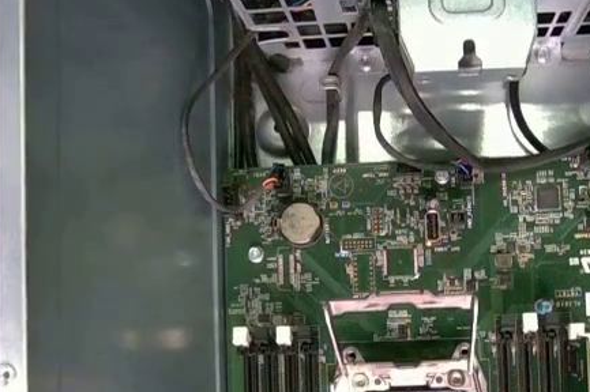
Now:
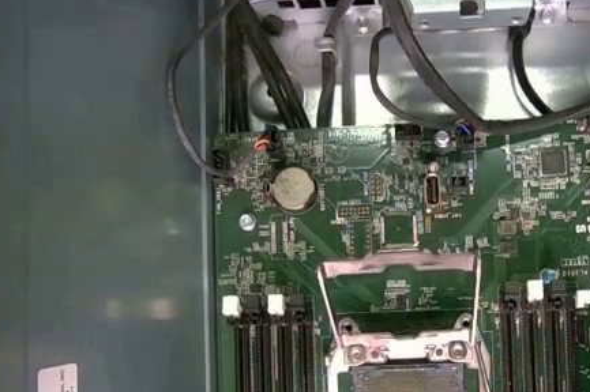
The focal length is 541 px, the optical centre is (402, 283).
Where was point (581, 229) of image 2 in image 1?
[574, 262]
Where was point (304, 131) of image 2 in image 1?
[310, 167]
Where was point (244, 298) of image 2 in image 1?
[253, 329]
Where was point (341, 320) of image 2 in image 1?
[345, 349]
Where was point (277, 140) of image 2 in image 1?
[284, 178]
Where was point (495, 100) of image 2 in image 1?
[492, 135]
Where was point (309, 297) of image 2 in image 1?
[315, 327]
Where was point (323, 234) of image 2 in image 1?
[328, 266]
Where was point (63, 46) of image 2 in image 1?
[90, 111]
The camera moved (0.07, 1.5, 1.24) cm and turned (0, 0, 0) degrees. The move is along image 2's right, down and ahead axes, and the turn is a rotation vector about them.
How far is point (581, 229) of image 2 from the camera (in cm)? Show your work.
In image 1: (574, 262)
Lens distortion: small
Without the rotation = (574, 262) rotated by (0, 0, 0) degrees = (574, 262)
Disparity in y = 262 - 229 = 33 px
Pixels from centre = 262 - 283 = -21 px
Depth = (focal length × move down - pixels from centre × move ahead) / disparity = (541 × 1.5 - (-21) × 1.24) / 33 = (811.5 - (-26.04)) / 33 = 837.54 / 33 = 25.4 cm
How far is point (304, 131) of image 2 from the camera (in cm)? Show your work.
In image 1: (310, 167)
Lens distortion: small
Without the rotation = (310, 167) rotated by (0, 0, 0) degrees = (310, 167)
Disparity in y = 167 - 131 = 36 px
Pixels from centre = 167 - 283 = -116 px
Depth = (focal length × move down - pixels from centre × move ahead) / disparity = (541 × 1.5 - (-116) × 1.24) / 36 = (811.5 - (-143.84)) / 36 = 955.34 / 36 = 26.5 cm
